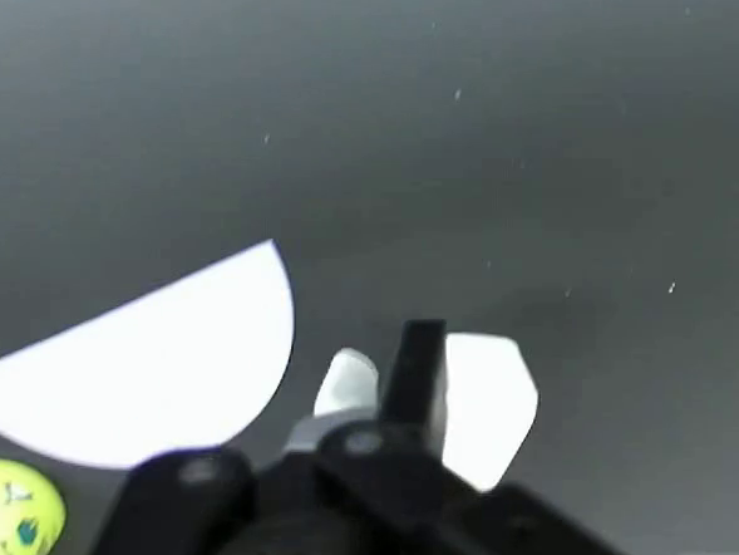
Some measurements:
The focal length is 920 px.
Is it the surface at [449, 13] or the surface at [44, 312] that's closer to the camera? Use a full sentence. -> Measured from the camera, the closer of the surface at [449, 13] and the surface at [44, 312] is the surface at [449, 13].
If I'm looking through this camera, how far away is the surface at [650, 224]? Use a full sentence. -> From where the picture was taken, the surface at [650, 224] is about 57.8 centimetres away.
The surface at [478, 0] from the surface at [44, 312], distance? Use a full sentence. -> As the crow flies, the surface at [478, 0] to the surface at [44, 312] is 36.0 centimetres.
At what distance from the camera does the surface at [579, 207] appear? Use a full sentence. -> The depth of the surface at [579, 207] is 58.1 centimetres.
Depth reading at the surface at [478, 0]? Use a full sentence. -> Looking through the camera, the surface at [478, 0] is about 53.5 centimetres away.
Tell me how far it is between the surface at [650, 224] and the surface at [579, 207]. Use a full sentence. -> The distance from the surface at [650, 224] to the surface at [579, 207] is 4.9 centimetres.
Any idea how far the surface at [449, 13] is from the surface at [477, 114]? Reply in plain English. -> Straight-line distance, the surface at [449, 13] to the surface at [477, 114]: 6.3 centimetres.
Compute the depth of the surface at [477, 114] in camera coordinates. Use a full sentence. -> Seen from the camera, the surface at [477, 114] lies at a depth of 56.3 centimetres.
